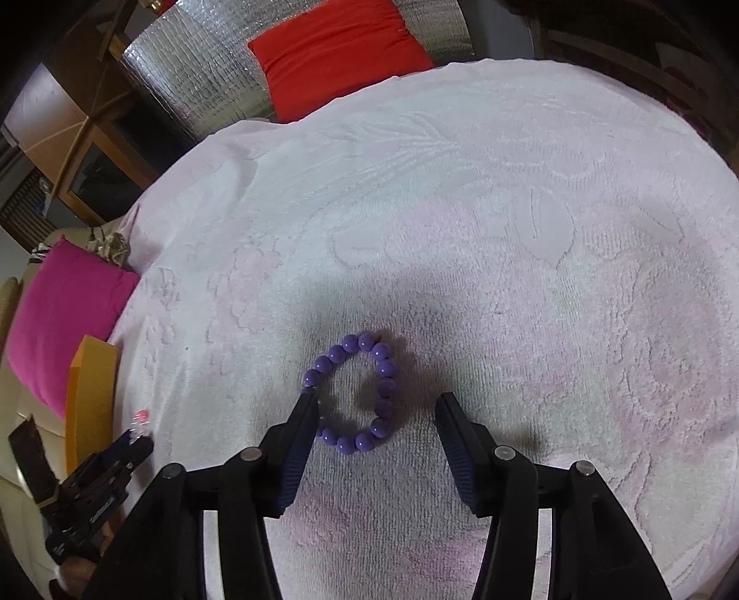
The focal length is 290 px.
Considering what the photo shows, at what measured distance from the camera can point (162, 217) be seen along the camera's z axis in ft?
1.471

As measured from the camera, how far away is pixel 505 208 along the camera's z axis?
14.8cm

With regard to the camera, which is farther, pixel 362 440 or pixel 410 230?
pixel 410 230

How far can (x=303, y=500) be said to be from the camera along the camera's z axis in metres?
0.123

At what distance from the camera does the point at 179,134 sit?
0.658m

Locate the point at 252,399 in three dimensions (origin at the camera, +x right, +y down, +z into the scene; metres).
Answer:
(-0.077, 0.047, 0.164)

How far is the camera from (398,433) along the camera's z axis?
122mm

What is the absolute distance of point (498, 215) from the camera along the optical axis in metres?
0.148

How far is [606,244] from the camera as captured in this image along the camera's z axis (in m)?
0.116

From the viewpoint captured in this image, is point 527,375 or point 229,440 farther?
point 229,440

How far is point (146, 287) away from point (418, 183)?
17.05 inches

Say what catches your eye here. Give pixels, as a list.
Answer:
- purple bead bracelet [356, 393]

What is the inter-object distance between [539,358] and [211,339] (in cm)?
23.3

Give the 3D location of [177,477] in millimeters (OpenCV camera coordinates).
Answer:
(-59, 46, 61)

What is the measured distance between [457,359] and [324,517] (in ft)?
0.334

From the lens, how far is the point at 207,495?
0.063 m

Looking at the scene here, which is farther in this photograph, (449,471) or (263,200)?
(263,200)

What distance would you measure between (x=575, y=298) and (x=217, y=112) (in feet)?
3.546
